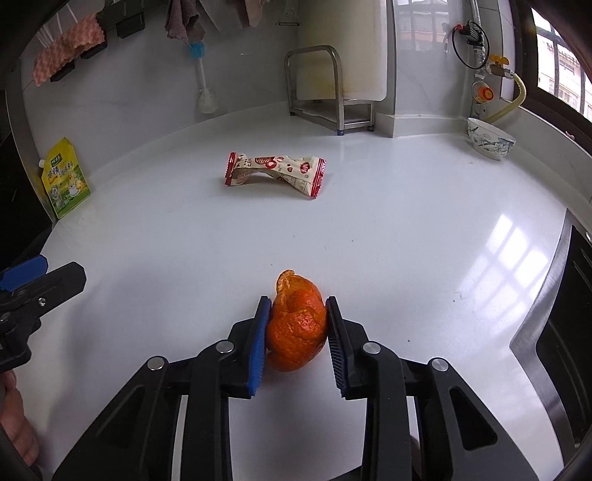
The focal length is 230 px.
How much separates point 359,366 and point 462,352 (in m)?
0.091

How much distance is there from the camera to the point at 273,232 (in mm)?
195

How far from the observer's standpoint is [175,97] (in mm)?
360

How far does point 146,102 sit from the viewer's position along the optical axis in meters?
0.334

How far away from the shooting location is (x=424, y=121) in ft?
1.125

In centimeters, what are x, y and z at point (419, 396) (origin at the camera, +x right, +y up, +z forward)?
(4.5, -5.2, 6.2)

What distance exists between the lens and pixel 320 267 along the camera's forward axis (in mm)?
164

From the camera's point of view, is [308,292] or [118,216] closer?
[308,292]

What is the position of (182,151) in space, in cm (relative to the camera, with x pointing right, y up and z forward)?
(-24.0, 21.1, 40.0)

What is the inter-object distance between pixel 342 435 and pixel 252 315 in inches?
3.65

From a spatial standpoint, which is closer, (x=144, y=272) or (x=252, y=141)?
(x=144, y=272)

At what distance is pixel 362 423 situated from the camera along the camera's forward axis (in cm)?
9.0

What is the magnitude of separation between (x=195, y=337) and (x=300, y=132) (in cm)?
38.5

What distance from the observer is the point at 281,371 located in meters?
0.115

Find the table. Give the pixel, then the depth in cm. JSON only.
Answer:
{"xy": [406, 229], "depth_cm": 18.4}

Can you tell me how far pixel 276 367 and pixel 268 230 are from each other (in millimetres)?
122

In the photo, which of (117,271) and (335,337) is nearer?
(335,337)

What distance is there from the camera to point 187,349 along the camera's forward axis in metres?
0.126

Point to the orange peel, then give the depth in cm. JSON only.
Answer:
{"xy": [296, 329], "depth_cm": 9.7}
